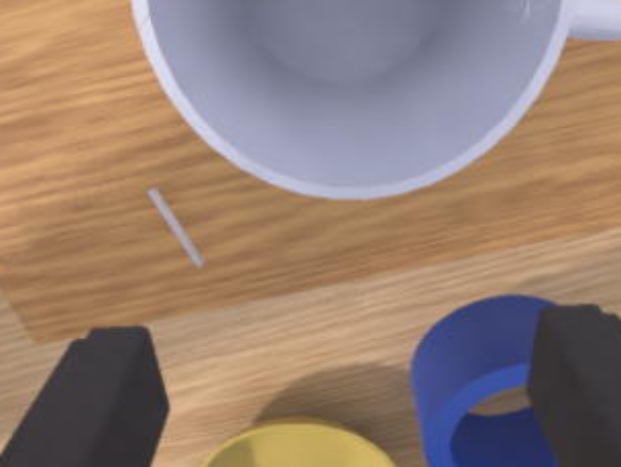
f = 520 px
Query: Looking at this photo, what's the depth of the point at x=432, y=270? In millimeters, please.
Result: Looks like 259 mm.
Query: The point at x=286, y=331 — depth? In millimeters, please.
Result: It's 281 mm away.
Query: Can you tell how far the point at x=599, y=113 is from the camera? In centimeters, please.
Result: The point at x=599, y=113 sits about 21.6 cm away.
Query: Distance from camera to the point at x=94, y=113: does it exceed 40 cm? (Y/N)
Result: N
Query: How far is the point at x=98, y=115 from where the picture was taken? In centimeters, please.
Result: Its depth is about 22.4 cm.
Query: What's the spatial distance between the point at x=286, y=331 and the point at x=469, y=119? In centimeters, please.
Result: approx 18.4 cm
